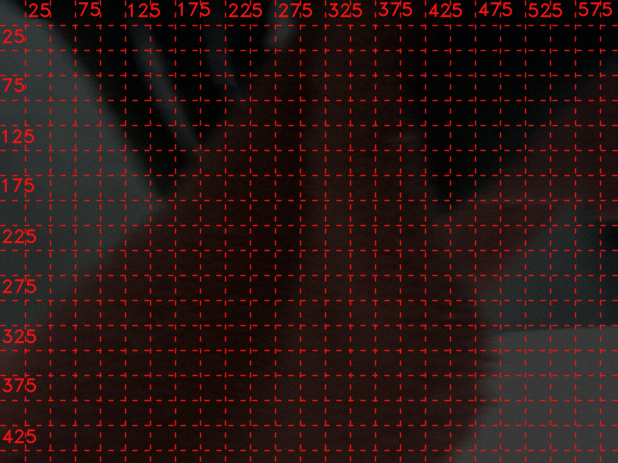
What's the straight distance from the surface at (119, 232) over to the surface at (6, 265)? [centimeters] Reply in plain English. In the real scene, the surface at (119, 232) and the surface at (6, 265) are separated by 13.9 centimeters, point to point.
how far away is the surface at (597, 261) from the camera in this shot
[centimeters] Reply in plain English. The surface at (597, 261) sits 144.3 centimeters from the camera.
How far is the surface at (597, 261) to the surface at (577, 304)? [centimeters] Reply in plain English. In the real scene, the surface at (597, 261) and the surface at (577, 304) are separated by 25.7 centimeters, point to point.
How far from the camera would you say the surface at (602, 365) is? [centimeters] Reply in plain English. The surface at (602, 365) lies at roughly 54.0 centimeters from the camera.
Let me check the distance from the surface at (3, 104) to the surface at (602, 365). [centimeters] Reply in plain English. The surface at (602, 365) lies at a distance from the surface at (3, 104) of about 86.4 centimeters.
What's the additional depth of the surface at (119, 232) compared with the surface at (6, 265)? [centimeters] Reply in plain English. The front-to-back separation from the surface at (6, 265) back to the surface at (119, 232) is 8.4 centimeters.
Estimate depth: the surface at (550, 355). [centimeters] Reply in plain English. The distance from the camera to the surface at (550, 355) is 61.6 centimeters.
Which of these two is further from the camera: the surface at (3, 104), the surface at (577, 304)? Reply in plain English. Comparing how far the surface at (3, 104) and the surface at (577, 304) are from the camera, the farther is the surface at (577, 304).
